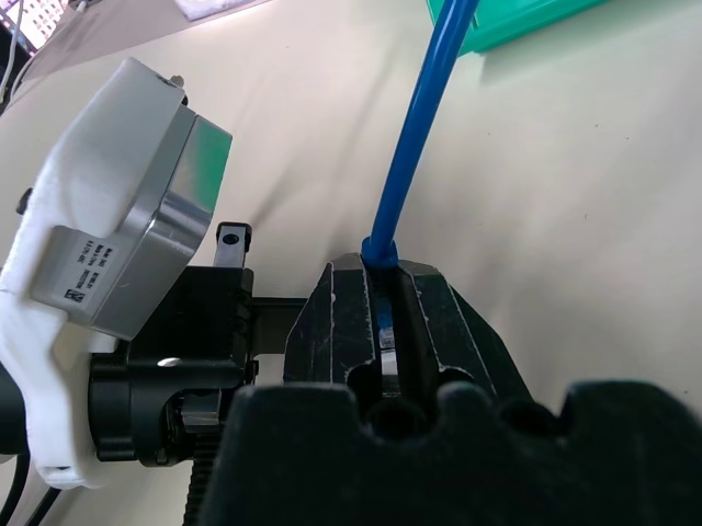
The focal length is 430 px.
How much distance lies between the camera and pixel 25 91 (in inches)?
19.07

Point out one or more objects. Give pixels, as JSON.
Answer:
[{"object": "blue cable", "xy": [418, 130]}]

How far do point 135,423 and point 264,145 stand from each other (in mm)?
172

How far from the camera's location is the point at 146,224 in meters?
0.068

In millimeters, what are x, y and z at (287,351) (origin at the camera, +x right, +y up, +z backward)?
(-11, -17, -85)

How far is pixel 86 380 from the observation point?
0.095 meters

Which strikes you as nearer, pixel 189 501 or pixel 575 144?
pixel 189 501

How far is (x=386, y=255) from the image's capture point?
9.9 cm

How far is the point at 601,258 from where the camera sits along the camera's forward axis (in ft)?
0.437

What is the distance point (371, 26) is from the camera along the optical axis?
234 millimetres

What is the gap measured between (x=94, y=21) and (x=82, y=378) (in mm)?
510

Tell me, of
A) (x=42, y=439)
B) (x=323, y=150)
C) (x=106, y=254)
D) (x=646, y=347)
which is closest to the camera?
(x=106, y=254)

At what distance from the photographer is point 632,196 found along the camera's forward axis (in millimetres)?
135

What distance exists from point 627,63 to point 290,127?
154mm

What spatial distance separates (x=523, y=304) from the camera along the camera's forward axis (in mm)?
140

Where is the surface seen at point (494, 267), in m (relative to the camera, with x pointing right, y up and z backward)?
(0.051, -0.002, -0.149)

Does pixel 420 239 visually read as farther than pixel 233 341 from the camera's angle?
Yes

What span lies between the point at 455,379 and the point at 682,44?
15.7cm
